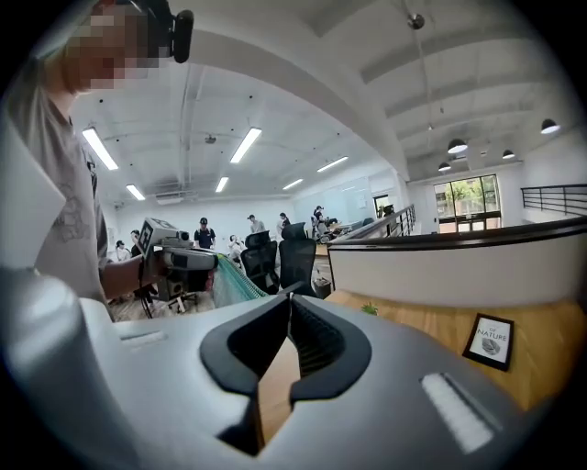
**The spot at pixel x=224, y=156 — depth?**
12.7 ft.

**Which sits in front relative to the camera, the spot at pixel x=285, y=192 or the spot at pixel x=174, y=140?**
The spot at pixel x=174, y=140.

**Need depth of the spot at pixel x=284, y=201 from the camera.**
22.8 ft.

**Let me know how far beyond the spot at pixel x=193, y=125 the spot at pixel x=239, y=208 sits along the viewing direction.**
13.0 ft.

**So how far away from us is the spot at pixel x=207, y=197 in this picture?**
16.6 ft.

